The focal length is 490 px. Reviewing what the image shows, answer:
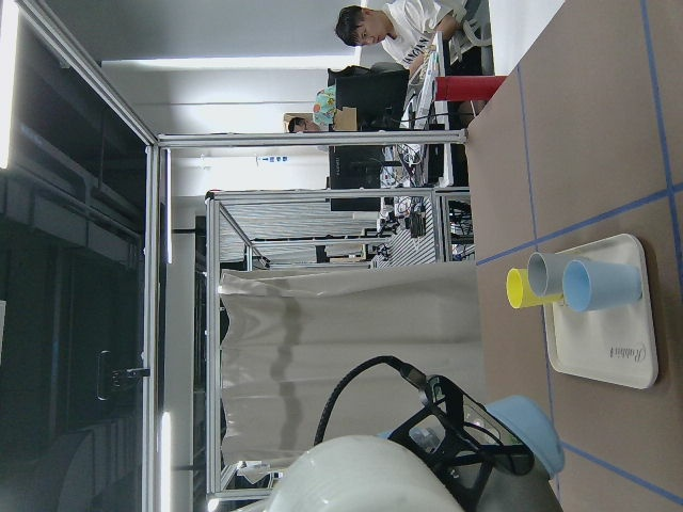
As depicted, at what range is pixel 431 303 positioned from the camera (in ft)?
6.555

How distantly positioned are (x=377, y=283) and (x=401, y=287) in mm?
105

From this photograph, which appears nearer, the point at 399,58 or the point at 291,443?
the point at 291,443

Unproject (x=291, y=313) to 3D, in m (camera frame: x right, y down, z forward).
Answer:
(-0.203, 0.235, 1.973)

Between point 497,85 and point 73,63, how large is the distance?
1020 mm

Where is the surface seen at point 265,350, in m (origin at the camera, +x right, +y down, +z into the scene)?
(-0.307, 0.380, 1.952)

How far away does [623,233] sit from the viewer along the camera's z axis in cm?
73.4

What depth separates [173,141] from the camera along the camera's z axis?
4.668 ft

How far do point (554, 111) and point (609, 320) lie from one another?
1.339 ft

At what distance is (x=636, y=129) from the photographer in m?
0.695

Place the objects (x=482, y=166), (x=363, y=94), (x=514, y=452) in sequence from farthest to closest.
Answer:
1. (x=363, y=94)
2. (x=482, y=166)
3. (x=514, y=452)

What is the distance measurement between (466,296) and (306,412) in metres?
0.789

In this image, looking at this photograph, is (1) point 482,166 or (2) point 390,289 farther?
(2) point 390,289

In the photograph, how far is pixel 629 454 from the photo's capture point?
735mm

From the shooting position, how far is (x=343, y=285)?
196.8 centimetres

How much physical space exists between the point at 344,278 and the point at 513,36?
3.416 feet

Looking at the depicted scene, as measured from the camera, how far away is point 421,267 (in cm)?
198.7

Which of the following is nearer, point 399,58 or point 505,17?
point 505,17

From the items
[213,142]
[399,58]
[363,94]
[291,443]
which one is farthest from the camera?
[399,58]

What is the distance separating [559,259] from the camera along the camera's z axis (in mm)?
795

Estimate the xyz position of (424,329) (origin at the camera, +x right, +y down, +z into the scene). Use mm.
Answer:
(327, 300, 1981)

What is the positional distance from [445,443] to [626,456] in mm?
517

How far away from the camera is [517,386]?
115.1cm
